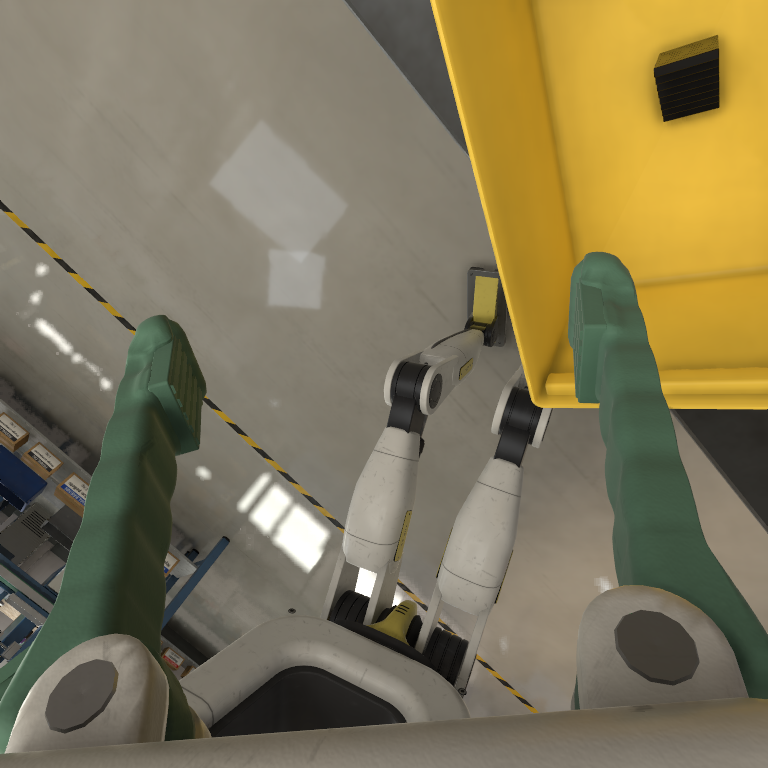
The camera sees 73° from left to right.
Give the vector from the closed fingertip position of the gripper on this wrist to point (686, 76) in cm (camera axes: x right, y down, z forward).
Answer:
(14.2, -12.3, 6.4)

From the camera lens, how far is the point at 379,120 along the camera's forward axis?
1.219 metres

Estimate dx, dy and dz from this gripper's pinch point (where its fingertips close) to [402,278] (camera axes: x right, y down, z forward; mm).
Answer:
(54, -278, 1288)

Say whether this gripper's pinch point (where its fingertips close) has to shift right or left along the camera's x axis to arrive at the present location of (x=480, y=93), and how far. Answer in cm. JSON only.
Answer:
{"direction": "right", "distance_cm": 4.3}

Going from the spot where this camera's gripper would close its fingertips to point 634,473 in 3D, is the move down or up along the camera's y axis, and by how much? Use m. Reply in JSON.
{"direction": "down", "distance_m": 0.035}

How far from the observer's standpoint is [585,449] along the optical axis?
1555 millimetres

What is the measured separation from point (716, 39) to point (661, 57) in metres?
0.022

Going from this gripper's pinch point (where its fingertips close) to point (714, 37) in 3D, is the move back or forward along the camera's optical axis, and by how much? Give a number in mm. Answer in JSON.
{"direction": "forward", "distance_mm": 70}

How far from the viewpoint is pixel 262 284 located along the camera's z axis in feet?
5.648

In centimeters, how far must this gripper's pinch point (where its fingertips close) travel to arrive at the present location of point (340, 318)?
150.5

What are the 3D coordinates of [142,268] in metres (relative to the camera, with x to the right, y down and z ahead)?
(-0.904, -0.433, 1.946)

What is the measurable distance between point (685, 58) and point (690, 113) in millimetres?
47

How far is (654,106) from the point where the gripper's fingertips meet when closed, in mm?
219

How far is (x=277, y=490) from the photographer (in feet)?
8.385

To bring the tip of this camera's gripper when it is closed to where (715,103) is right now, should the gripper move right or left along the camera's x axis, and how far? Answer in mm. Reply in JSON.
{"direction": "right", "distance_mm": 169}

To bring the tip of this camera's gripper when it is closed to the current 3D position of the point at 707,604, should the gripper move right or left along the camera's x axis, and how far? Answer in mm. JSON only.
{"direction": "right", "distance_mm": 47}

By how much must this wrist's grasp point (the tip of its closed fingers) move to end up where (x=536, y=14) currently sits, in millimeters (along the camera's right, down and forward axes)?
(83, -175, 98)

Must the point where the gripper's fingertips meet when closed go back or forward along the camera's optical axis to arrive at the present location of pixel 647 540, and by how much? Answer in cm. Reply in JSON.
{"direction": "back", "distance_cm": 9.5}

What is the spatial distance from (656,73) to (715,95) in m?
0.040

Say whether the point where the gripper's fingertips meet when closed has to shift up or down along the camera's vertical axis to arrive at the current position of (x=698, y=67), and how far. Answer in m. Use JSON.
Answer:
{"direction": "up", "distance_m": 0.122}
